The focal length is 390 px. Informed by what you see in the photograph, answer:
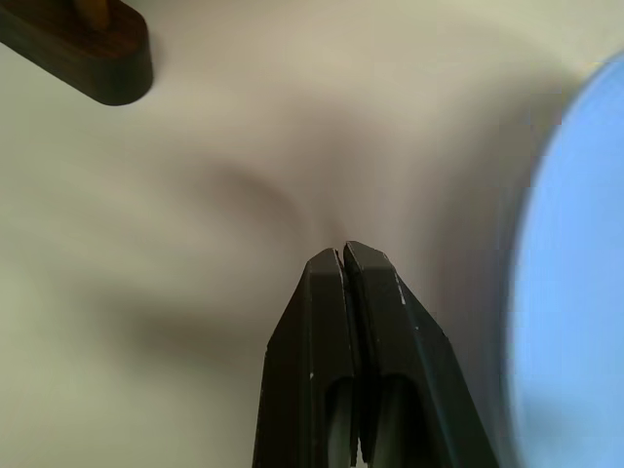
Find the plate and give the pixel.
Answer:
(576, 292)

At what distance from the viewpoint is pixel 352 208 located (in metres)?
0.114

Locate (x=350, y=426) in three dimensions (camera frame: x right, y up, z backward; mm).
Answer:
(7, -31, -62)

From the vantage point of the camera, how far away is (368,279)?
7.3cm

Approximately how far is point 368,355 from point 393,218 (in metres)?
0.060

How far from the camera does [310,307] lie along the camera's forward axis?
0.067 meters

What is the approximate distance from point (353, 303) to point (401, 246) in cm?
4.5

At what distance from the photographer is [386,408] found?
2.40 inches

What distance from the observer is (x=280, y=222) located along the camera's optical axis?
10.8 cm

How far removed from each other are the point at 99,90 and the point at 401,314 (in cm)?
9.9

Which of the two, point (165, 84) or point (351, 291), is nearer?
point (351, 291)

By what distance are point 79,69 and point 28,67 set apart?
1.9cm

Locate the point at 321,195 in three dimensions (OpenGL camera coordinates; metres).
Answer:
(0.004, 0.011, -0.113)

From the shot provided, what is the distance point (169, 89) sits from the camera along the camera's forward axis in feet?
0.367

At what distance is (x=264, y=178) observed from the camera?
111 mm

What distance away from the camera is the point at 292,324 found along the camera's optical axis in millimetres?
66
